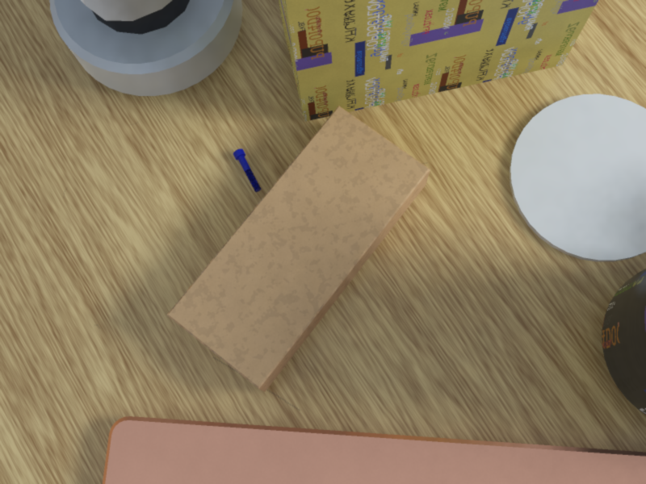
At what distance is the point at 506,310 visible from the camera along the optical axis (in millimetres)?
398

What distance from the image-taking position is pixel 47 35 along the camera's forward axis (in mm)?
449

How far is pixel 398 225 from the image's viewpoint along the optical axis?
0.41 m

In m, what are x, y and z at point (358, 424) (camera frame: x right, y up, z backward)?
(0.018, -0.093, -0.386)

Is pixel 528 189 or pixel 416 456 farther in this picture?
pixel 528 189

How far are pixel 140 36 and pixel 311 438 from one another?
0.753 ft

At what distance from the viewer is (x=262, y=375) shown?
36.8 cm

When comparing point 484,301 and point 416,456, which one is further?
point 484,301

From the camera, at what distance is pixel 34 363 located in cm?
40.1

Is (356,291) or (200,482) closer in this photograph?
(200,482)

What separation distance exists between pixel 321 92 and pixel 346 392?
6.17 inches

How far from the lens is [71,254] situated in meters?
0.41

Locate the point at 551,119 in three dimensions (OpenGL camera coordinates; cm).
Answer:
(12.6, 6.8, -41.9)

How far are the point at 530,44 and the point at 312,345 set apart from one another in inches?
7.66

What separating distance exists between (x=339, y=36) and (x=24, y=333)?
0.746 feet

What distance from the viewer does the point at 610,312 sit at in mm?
379

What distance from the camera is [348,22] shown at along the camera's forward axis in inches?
13.24
